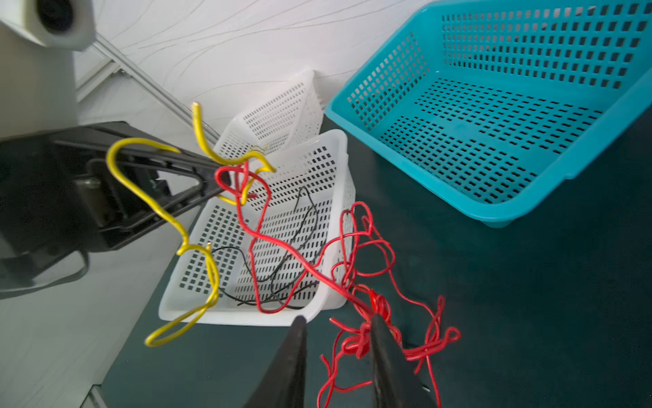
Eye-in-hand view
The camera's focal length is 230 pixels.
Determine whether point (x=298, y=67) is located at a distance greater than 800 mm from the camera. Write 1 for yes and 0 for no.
0
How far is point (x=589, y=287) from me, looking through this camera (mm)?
206 mm.
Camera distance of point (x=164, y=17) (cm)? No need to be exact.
54 cm.
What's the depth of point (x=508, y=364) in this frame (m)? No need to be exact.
0.21 m.
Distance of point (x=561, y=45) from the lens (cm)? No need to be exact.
29 cm.
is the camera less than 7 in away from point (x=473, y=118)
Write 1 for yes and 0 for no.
0
